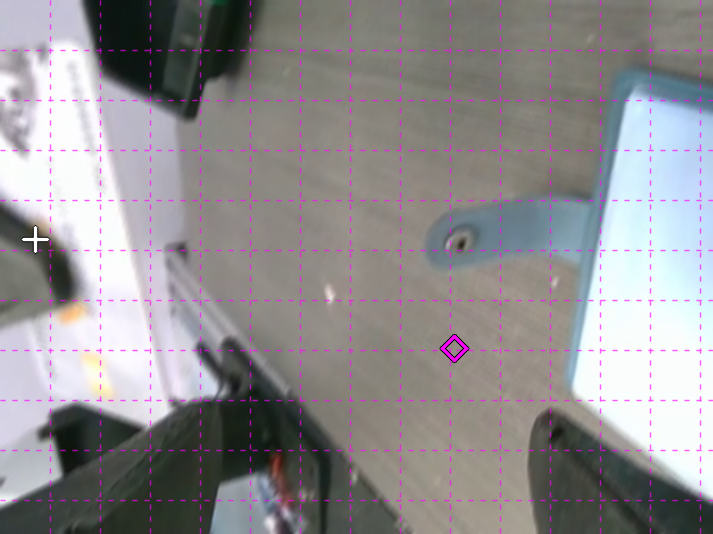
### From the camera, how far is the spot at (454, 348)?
0.317 m

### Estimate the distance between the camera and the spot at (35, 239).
0.169 m

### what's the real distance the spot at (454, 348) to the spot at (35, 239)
0.190 m

